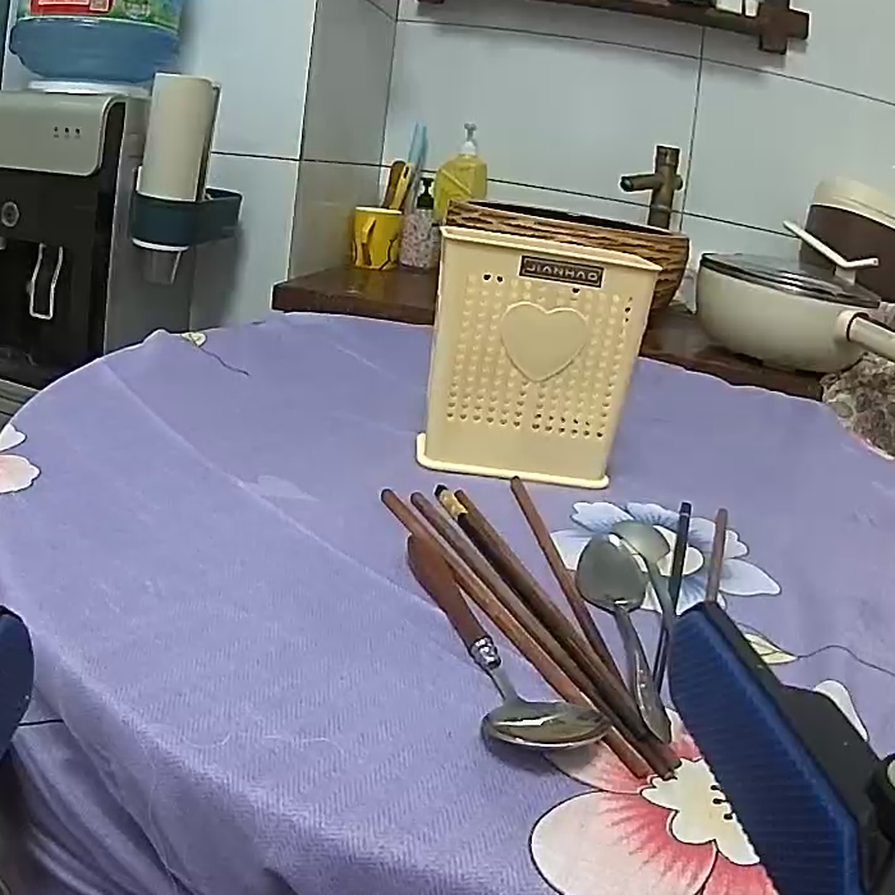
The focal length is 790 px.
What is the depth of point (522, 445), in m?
0.514
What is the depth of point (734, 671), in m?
0.090
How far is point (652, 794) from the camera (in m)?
0.238
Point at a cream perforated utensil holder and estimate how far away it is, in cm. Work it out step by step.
Location: (540, 325)
Edge pixels: (434, 346), (630, 373)
Size in pixels = √((630 − 434)² + (373 − 346)²) = 198 px
Physical size ≈ 13.1 cm
Depth = focal length × physical size ÷ size in pixels = 790 × 13.1 ÷ 198 = 52.3 cm
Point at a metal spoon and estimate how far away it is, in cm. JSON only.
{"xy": [611, 579], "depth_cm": 37.9}
